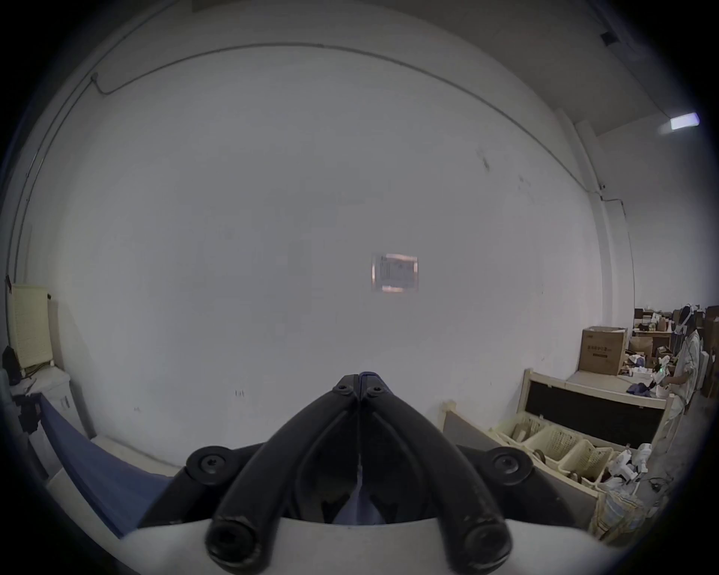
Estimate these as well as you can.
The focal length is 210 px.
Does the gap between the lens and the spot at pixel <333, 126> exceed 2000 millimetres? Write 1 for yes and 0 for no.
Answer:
0
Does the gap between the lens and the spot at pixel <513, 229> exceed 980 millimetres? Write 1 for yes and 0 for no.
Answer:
1
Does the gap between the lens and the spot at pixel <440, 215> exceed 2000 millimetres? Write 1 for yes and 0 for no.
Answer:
0
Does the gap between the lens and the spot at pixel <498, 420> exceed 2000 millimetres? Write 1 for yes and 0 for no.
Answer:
0
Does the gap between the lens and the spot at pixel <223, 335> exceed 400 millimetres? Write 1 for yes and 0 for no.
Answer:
1
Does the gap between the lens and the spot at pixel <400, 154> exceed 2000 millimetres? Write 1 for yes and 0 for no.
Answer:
0
